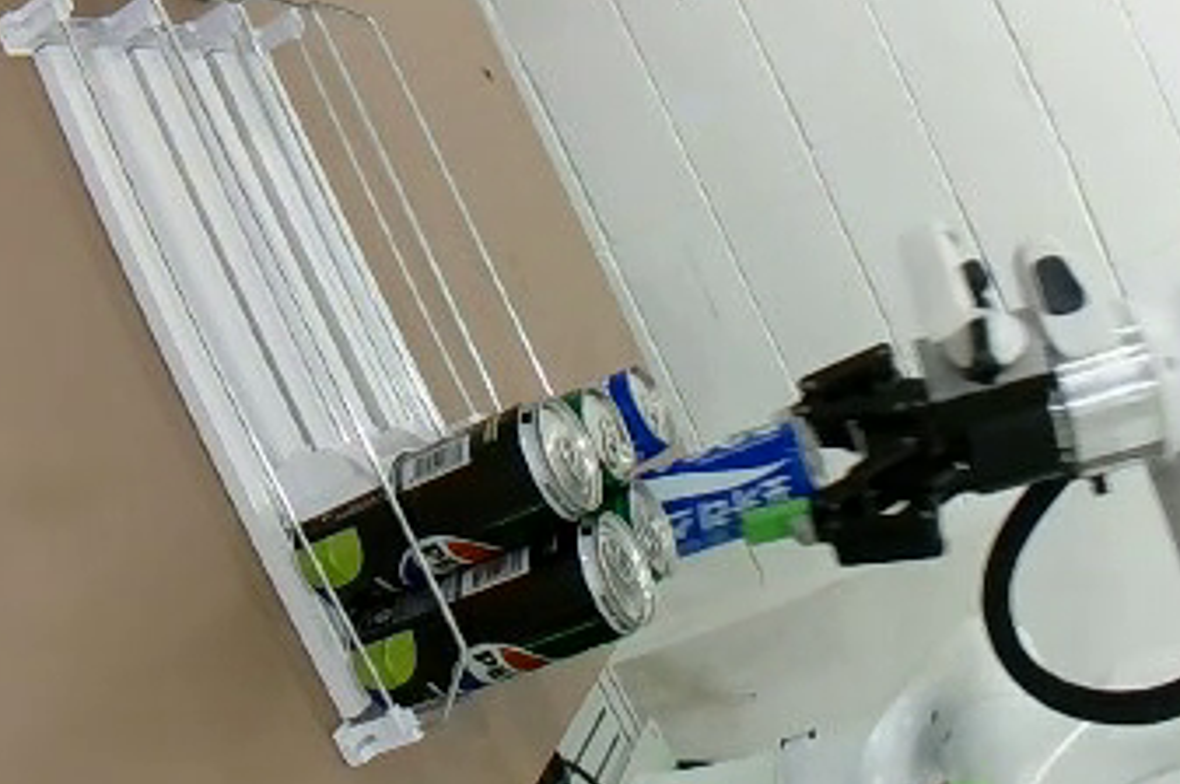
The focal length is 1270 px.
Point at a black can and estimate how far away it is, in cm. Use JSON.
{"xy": [488, 491], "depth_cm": 52.6}
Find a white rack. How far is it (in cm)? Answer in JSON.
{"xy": [260, 299], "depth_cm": 61.9}
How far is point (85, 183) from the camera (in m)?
0.53
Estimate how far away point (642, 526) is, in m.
0.60
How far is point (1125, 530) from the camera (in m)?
2.07
